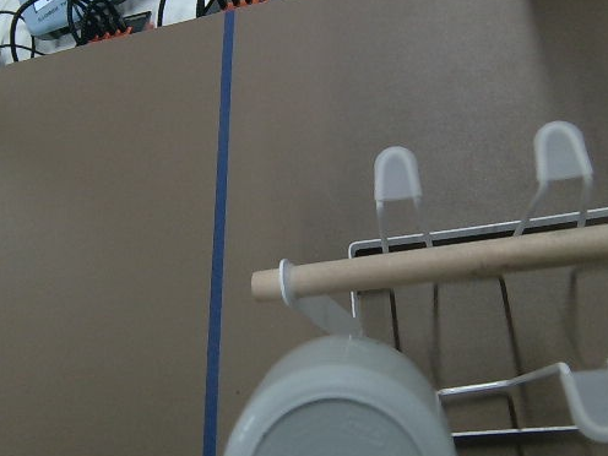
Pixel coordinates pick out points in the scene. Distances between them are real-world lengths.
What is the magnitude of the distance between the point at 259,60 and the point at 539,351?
32.1cm

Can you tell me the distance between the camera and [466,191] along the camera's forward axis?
0.40 meters

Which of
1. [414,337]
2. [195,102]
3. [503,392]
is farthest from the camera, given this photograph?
[195,102]

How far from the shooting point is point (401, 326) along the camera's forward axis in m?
0.38

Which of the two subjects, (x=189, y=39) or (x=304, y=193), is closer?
(x=304, y=193)

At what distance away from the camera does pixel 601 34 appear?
41.1cm

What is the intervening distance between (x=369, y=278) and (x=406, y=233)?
7.31 inches

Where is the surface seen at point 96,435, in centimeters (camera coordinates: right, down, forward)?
(-15.6, 15.6, 42.5)

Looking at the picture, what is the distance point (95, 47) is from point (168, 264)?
0.834ft

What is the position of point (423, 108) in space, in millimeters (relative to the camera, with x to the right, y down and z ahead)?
(91, -91, 434)

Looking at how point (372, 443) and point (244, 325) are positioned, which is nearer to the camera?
point (372, 443)

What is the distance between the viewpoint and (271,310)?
0.42m

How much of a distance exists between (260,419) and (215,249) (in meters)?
0.27

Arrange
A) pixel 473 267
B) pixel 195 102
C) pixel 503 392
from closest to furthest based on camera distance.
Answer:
pixel 473 267, pixel 503 392, pixel 195 102

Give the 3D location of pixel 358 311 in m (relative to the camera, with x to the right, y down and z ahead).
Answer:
(0.037, 0.058, 0.392)

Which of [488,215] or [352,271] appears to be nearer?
[352,271]

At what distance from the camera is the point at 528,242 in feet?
0.68

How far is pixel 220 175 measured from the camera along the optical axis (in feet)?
1.54

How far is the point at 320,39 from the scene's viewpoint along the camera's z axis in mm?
482

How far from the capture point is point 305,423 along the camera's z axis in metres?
0.18

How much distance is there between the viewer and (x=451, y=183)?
0.41 meters

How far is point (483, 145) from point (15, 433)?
42.2 cm

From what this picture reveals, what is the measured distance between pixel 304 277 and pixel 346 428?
68mm
